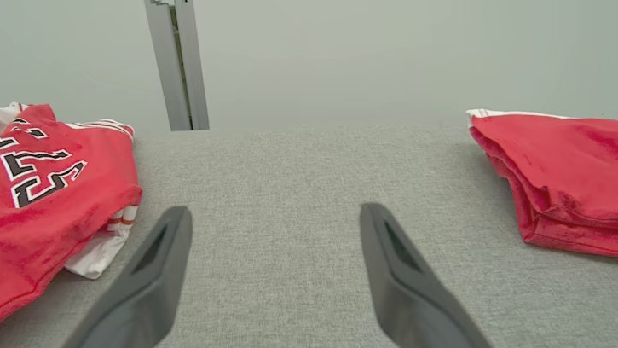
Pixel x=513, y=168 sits 31.2 cm from the camera.
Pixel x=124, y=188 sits 26.8 cm from the camera.
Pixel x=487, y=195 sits 34.7 cm from the camera.
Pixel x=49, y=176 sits 28.7 cm from the camera.
